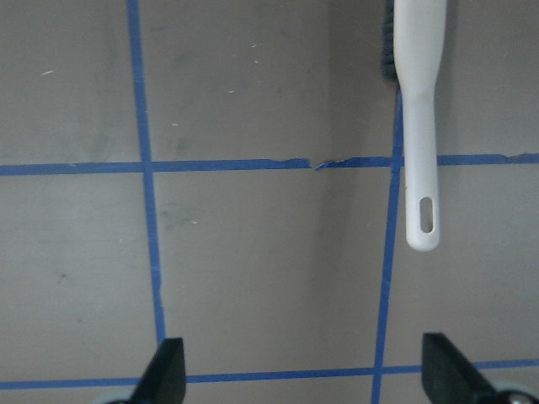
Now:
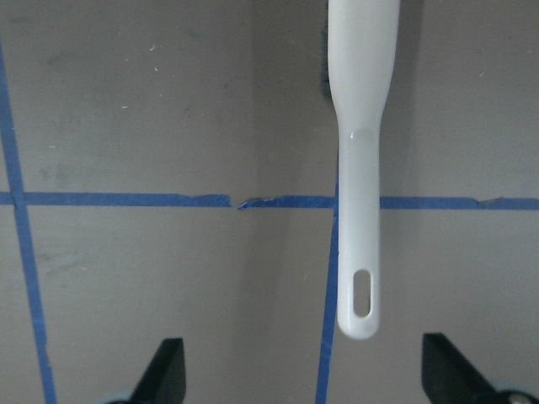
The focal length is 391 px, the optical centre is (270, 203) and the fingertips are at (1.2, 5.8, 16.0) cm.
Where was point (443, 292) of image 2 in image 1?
[480, 232]
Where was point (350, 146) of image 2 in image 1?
[413, 107]
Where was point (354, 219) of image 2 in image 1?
[418, 159]
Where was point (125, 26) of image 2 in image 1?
[234, 30]
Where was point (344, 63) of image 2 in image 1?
[407, 44]
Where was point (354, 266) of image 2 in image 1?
[420, 195]
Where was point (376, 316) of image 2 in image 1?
[437, 232]
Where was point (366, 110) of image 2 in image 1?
[424, 79]
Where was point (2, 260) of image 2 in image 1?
[131, 217]
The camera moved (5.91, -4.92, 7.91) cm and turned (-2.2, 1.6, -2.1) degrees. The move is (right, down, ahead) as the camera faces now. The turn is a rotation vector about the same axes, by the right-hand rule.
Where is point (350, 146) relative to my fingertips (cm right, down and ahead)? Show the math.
Same point in image 1: (413, 107)
Lens distortion: small
Corrected for the turn = (413, 107) rotated by (2.2, -1.6, 2.1) degrees = (406, 97)
Shift in x = 406 - 350 = 56 px
Pixels from centre = 406 - 270 = 136 px
Depth = (focal length * move right - pixels from centre * move ahead) / shift = (391 * 5.91 - 136 * 7.91) / 56 = (2310.81 - 1075.76) / 56 = 1235.05 / 56 = 22.1 cm
Right of the camera = (x - centre x) * depth / focal length = (350 - 270) * 22.1 / 391 = 4.5 cm
Down from the camera = (y - centre y) * depth / focal length = (146 - 203) * 22.1 / 391 = -3.2 cm
From the fingertips = (right, down, depth) - fingertips = (4.5, -3.2, 22.1) - (1.2, 5.8, 16.0) = (3.3, -9.0, 6.1) cm
If I closed now, would that point be between the fingertips? no
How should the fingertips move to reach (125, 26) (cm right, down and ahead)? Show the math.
Same point in image 1: (234, 30)
Lens distortion: small
Corrected for the turn = (234, 30) rotated by (2.2, -1.6, 2.1) degrees = (229, 10)
Shift in x = 229 - 125 = 104 px
Pixels from centre = 229 - 270 = -41 px
Depth = (focal length * move right - pixels from centre * move ahead) / shift = (391 * 5.91 - (-41) * 7.91) / 104 = (2310.81 - (-324.31)) / 104 = 2635.12 / 104 = 25.3 cm
Right of the camera = (x - centre x) * depth / focal length = (125 - 270) * 25.3 / 391 = -9.4 cm
Down from the camera = (y - centre y) * depth / focal length = (26 - 203) * 25.3 / 391 = -11.5 cm
From the fingertips = (right, down, depth) - fingertips = (-9.4, -11.5, 25.3) - (1.2, 5.8, 16.0) = (-10.6, -17.3, 9.3) cm
If I closed now, would that point be between the fingertips? no
